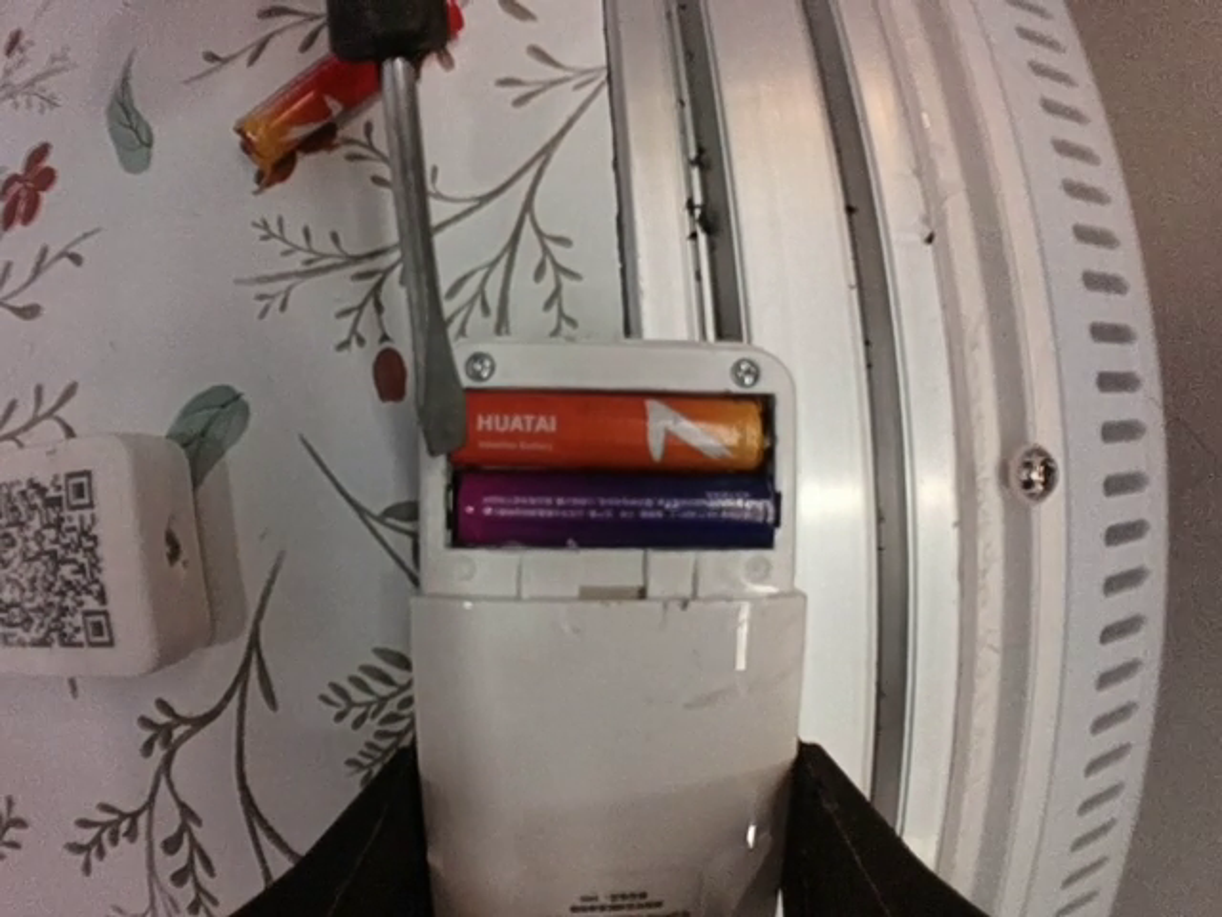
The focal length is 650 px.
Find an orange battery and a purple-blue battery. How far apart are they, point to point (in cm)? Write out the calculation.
Orange battery: pixel (516, 428), depth ≈ 8.3 cm
Purple-blue battery: pixel (503, 507), depth ≈ 8.3 cm
Offset across the image ≈ 1.0 cm
Depth offset = 8.3 − 8.3 = 0.0 cm
Total distance = √(offset across the image² + depth offset²) = √(1.0² + 0.0²) = 1.0 cm
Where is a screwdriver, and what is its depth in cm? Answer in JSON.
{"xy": [392, 33], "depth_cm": 5.6}
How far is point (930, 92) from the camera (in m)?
0.11
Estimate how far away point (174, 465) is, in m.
0.09
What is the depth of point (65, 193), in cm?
9.0
